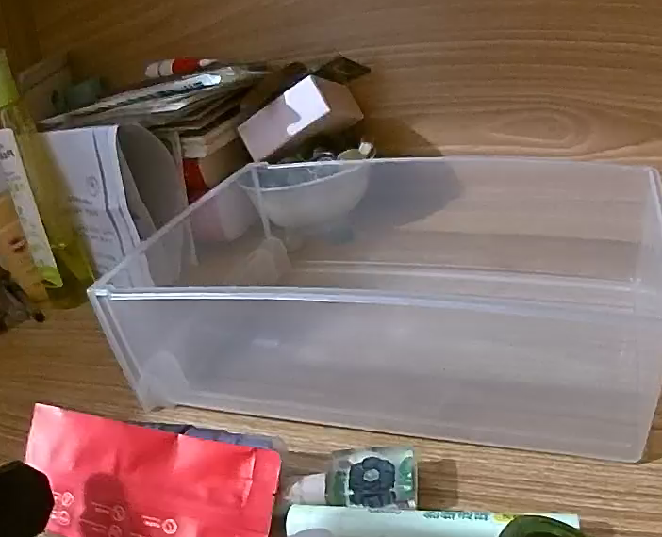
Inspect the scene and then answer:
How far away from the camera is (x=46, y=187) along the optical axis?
42.1 centimetres

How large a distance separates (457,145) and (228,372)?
0.941ft

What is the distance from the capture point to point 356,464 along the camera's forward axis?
0.724 ft

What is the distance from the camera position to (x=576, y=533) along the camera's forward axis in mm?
147

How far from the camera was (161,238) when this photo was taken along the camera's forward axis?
0.313 m

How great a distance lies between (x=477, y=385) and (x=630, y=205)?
16.5cm

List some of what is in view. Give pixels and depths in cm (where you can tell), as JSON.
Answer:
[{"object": "white-green tube", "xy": [427, 527], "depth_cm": 18.9}, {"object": "red packet", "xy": [154, 498], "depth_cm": 21.6}, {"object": "empty clear plastic bin", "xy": [406, 319]}]

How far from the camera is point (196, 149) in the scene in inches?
16.90

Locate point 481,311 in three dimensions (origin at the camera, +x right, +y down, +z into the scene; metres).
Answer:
(0.051, 0.014, 0.195)

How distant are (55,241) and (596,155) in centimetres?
42.9

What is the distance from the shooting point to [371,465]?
21.9cm

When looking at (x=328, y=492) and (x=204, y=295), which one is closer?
(x=328, y=492)

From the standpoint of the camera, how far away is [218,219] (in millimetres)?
356

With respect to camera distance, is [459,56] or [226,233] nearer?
[226,233]

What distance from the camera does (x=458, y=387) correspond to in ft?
0.717

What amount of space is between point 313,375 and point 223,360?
46 millimetres

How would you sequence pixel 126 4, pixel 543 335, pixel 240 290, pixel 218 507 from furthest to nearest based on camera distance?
pixel 126 4 > pixel 240 290 > pixel 218 507 > pixel 543 335

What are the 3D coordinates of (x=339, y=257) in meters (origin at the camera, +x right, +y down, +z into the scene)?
(0.005, -0.007, 0.399)
